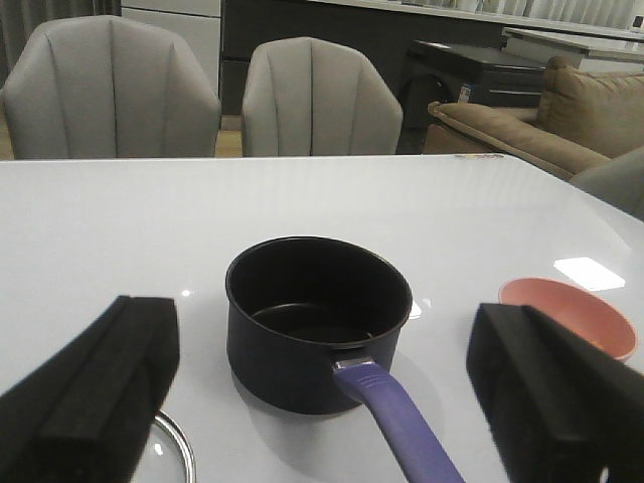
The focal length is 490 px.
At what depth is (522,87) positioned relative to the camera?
2.052 meters

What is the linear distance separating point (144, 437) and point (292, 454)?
0.330 m

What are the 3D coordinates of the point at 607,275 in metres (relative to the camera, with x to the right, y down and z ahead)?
(0.410, 0.081, 0.717)

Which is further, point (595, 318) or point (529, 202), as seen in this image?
point (529, 202)

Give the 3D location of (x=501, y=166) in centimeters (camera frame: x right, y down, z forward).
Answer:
(39.4, -11.6, 109.3)

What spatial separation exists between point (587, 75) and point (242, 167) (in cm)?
148.2

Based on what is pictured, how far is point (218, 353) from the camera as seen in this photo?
0.471 metres

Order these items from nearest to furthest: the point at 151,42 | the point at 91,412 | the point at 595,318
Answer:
the point at 91,412 < the point at 595,318 < the point at 151,42

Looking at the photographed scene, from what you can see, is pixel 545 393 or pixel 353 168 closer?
pixel 545 393

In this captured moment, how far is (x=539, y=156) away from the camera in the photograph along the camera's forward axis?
5.011 feet

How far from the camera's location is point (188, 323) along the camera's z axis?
0.503 meters

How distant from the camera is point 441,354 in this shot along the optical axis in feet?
1.680

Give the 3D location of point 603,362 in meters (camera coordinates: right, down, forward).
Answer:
(0.045, 0.023, 0.081)

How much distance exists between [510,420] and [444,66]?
2277 mm

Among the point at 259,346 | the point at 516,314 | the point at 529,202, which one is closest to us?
the point at 516,314

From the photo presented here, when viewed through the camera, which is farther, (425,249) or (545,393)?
(425,249)

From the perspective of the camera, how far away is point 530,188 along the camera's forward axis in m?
0.994

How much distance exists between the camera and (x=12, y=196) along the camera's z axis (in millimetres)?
696

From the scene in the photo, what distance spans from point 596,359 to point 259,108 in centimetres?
126.3

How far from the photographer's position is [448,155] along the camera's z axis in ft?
3.671

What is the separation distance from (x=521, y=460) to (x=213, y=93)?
1.273 m

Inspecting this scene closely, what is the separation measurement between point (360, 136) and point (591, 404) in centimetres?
140.6

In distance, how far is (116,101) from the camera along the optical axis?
49.99 inches
